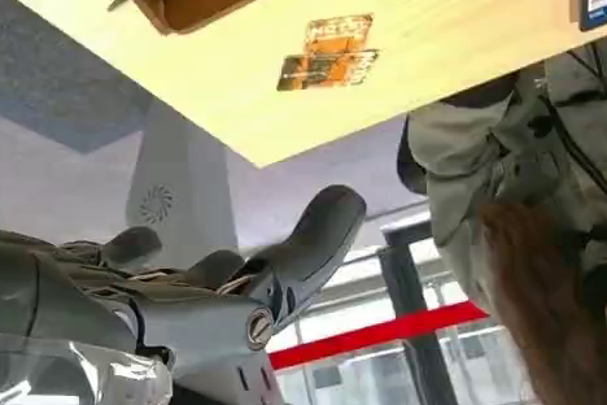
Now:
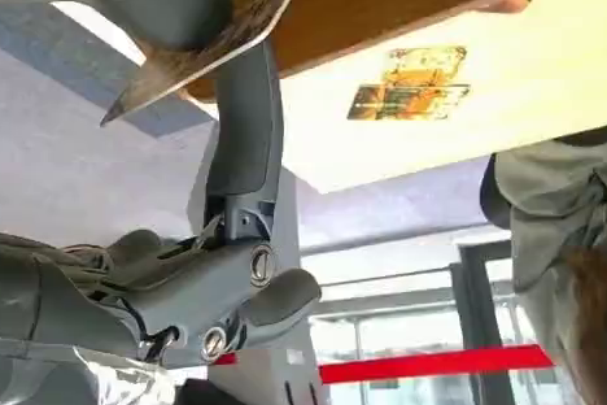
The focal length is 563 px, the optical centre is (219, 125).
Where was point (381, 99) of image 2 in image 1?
[305, 68]
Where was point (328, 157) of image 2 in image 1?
[263, 130]
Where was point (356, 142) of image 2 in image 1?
[286, 112]
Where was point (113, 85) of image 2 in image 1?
[37, 106]
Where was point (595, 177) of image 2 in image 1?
[492, 136]
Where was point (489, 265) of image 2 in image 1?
[413, 247]
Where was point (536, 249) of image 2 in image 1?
[450, 207]
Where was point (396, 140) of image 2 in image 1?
[320, 107]
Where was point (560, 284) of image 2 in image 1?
[474, 234]
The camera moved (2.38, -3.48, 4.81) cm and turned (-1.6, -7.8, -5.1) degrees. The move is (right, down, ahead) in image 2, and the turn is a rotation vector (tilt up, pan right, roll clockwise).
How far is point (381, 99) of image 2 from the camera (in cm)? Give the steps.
In image 1: (305, 68)
Lens distortion: small
With the camera's turn undone = (305, 68) rotated by (1.6, 7.8, 5.1) degrees = (392, 62)
Parallax in y = 62 - 99 = -37 px
Pixels from centre = 62 - 125 = -63 px
Depth = (focal length · move down - pixels from centre · move ahead) / parallax = (563 · (-3.48) - (-63) · 4.81) / (-37) = (-1959.24 - (-303.03)) / (-37) = -1656.21 / (-37) = 44.8 cm
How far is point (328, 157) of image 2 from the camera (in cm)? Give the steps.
In image 1: (263, 130)
Lens distortion: small
With the camera's turn undone = (263, 130) rotated by (1.6, 7.8, 5.1) degrees = (341, 122)
Parallax in y = 122 - 157 = -35 px
Pixels from centre = 122 - 125 = -3 px
Depth = (focal length · move down - pixels from centre · move ahead) / parallax = (563 · (-3.48) - (-3) · 4.81) / (-35) = (-1959.24 - (-14.43)) / (-35) = -1944.81 / (-35) = 55.6 cm
